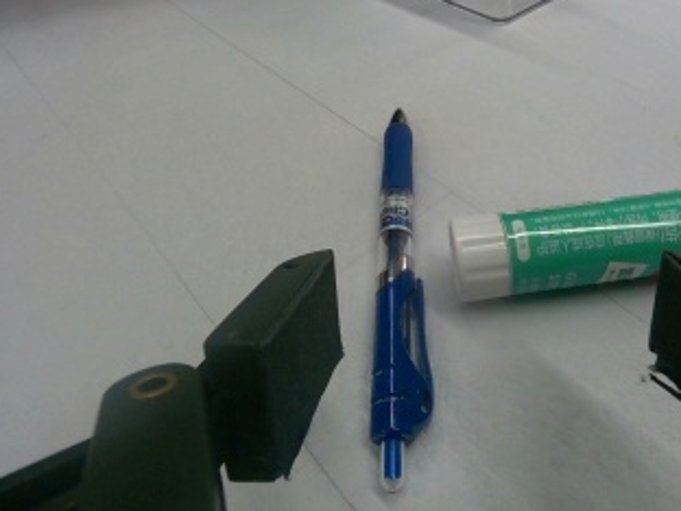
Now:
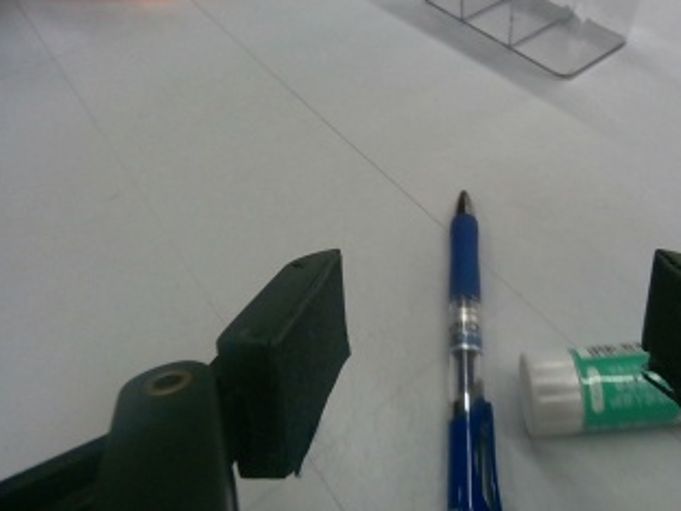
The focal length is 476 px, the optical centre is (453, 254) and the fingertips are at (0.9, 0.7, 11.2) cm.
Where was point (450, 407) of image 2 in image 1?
[377, 280]
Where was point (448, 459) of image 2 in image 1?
[375, 327]
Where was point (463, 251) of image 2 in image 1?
[396, 151]
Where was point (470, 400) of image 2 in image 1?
[396, 271]
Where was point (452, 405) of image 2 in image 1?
[379, 276]
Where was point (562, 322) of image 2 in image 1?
[496, 211]
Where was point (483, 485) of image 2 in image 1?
[411, 350]
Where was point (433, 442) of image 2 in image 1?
[361, 321]
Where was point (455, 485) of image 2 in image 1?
[379, 347]
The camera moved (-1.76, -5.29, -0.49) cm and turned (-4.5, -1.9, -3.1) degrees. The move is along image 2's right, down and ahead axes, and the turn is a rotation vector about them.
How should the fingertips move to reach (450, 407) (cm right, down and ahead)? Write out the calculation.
Same point in image 1: (377, 280)
Lens distortion: small
Without the rotation = (377, 280) rotated by (4.5, 1.9, 3.1) degrees = (393, 239)
Disparity in y = 239 − 407 = -168 px
Pixels from centre = 239 − 254 = -15 px
Depth = (focal length × move down − pixels from centre × move ahead) ÷ disparity = (476 × (-5.29) − (-15) × (-0.49)) ÷ (-168) = (-2518.04 − 7.35) ÷ (-168) = -2525.39 ÷ (-168) = 15.0 cm
Right of the camera = (x − centre x) × depth ÷ focal length = (450 − 453) × 15.0 ÷ 476 = -0.1 cm
Down from the camera = (y − centre y) × depth ÷ focal length = (407 − 254) × 15.0 ÷ 476 = 4.8 cm
Offset = (right, down, depth) − fingertips = (-0.1, 4.8, 15.0) − (0.9, 0.7, 11.2) = (-1.0, 4.1, 3.8) cm
Between the fingers? no
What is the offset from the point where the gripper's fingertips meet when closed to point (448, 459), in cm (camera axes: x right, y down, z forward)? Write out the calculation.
Same point in image 1: (375, 327)
Lens distortion: small
Without the rotation = (375, 327) rotated by (4.5, 1.9, 3.1) degrees = (389, 285)
Disparity in y = 285 − 459 = -174 px
Pixels from centre = 285 − 254 = 31 px
Depth = (focal length × move down − pixels from centre × move ahead) ÷ disparity = (476 × (-5.29) − 31 × (-0.49)) ÷ (-174) = (-2518.04 − (-15.19)) ÷ (-174) = -2502.85 ÷ (-174) = 14.4 cm
Right of the camera = (x − centre x) × depth ÷ focal length = (448 − 453) × 14.4 ÷ 476 = -0.2 cm
Down from the camera = (y − centre y) × depth ÷ focal length = (459 − 254) × 14.4 ÷ 476 = 6.2 cm
Offset = (right, down, depth) − fingertips = (-0.2, 6.2, 14.4) − (0.9, 0.7, 11.2) = (-1.1, 5.5, 3.2) cm
Between the fingers? no
